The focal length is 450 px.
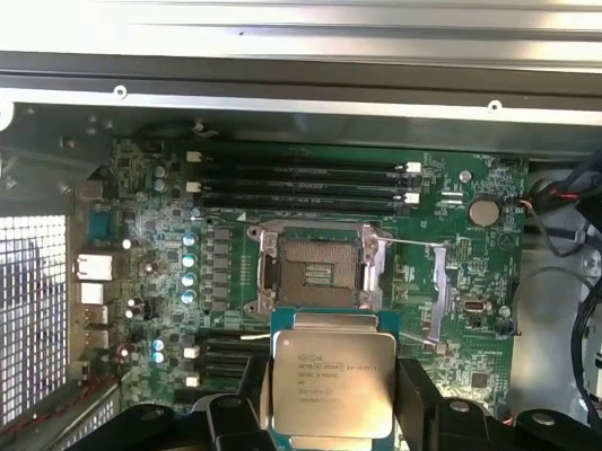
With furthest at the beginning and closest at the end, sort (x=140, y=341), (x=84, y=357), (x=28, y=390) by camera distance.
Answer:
(x=140, y=341) > (x=84, y=357) > (x=28, y=390)

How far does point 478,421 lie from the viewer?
97 millimetres

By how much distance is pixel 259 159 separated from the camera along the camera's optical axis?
0.32 m

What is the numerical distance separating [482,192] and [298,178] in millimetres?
130

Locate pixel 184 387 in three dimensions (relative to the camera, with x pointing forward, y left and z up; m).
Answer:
(0.325, 0.087, -0.121)

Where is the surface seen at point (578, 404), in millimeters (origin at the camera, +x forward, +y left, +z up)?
(322, -206, -132)

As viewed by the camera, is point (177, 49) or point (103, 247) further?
point (103, 247)

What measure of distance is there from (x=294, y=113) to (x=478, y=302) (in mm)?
209

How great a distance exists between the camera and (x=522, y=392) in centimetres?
32.7

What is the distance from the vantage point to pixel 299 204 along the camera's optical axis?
1.040ft

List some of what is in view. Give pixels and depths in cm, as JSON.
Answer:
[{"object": "socket", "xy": [317, 266], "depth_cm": 31.9}]

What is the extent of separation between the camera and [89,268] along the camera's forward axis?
0.968 ft

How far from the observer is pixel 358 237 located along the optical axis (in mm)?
317

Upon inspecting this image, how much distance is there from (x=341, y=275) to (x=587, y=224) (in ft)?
0.60

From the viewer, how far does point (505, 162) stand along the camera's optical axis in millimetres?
314

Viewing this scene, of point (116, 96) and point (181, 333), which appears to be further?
point (181, 333)

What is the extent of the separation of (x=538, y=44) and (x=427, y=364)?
0.23 m

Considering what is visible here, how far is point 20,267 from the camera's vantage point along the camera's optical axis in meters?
0.24
